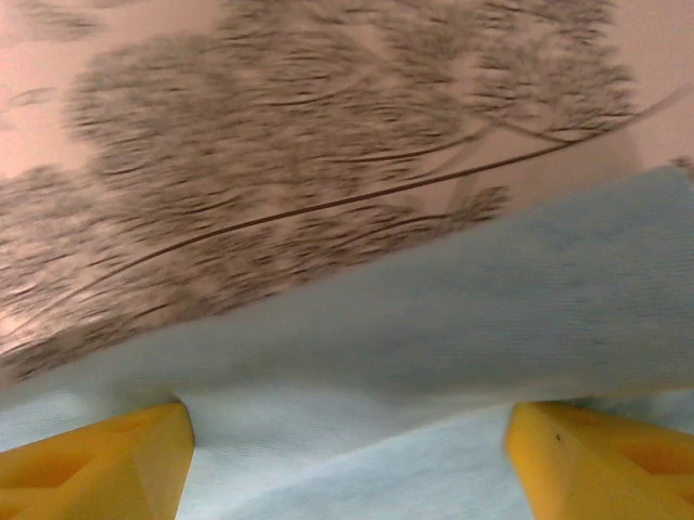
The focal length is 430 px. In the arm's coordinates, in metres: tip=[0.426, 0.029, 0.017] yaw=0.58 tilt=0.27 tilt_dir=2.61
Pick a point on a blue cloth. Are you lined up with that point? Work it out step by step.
Blue cloth: at (350, 395)
Going straight down, the gripper lands at: (355, 420)
Error right in the picture ≈ 0.000 m
Error up in the picture ≈ 0.009 m
Picture right, in the arm's axes = (cos(yaw), sin(yaw)) = (cos(0.58), sin(0.58)) = (0.836, 0.548)
Picture up, in the arm's axes = (-sin(yaw), cos(yaw)) = (-0.548, 0.836)
Move = error right × picture right + error up × picture up = 0.000 × (0.836, 0.548) + 0.009 × (-0.548, 0.836) = (-0.005, 0.008) m
Target = tip + move = (0.426, 0.029) + (-0.005, 0.008) = (0.421, 0.037) m
Distance to move = √((-0.005)² + 0.008²) = 0.009 m
Lined up (within 0.02 m)? 0.009 < 0.02, so yes
